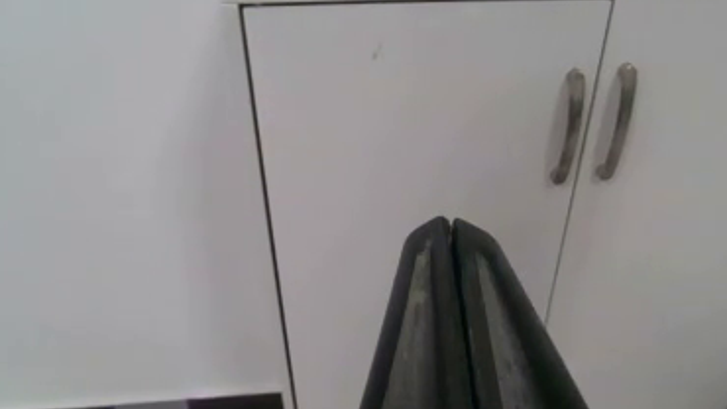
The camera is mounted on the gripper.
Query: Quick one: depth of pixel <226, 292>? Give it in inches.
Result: Depth: 31 inches.
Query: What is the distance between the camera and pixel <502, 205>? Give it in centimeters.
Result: That's 47 centimeters.
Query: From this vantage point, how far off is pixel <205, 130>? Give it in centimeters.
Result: That's 68 centimeters.
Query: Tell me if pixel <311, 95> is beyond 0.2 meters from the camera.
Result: yes
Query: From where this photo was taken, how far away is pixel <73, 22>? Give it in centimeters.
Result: Somewhere near 61 centimeters.
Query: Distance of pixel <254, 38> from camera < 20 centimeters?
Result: no
